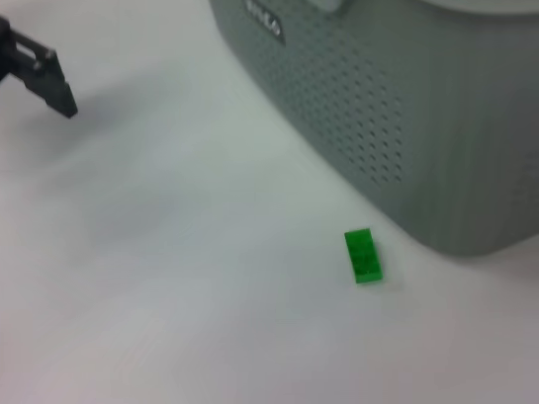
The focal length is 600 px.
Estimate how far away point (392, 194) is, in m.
0.355
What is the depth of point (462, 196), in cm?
30.2
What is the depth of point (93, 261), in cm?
41.2
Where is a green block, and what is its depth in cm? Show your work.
Location: (366, 265)
Edges: (358, 232), (370, 281)
Size in pixels = √((370 - 358)² + (281 - 232)²) = 50 px
Real size ≈ 3.2 cm
Depth = focal length × real size / size in pixels = 600 × 3.2 / 50 = 38.4 cm
